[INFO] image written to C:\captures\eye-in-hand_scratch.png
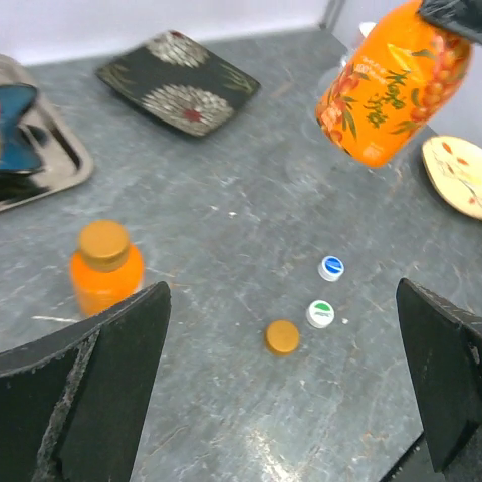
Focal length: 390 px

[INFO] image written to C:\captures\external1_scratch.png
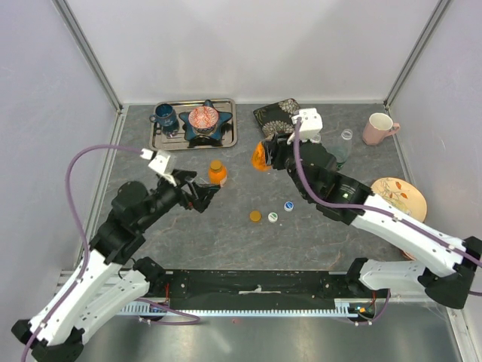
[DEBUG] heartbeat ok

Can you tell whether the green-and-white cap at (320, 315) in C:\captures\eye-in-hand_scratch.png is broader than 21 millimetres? Yes.
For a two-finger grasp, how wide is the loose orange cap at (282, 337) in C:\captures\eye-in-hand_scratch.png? 39 millimetres.
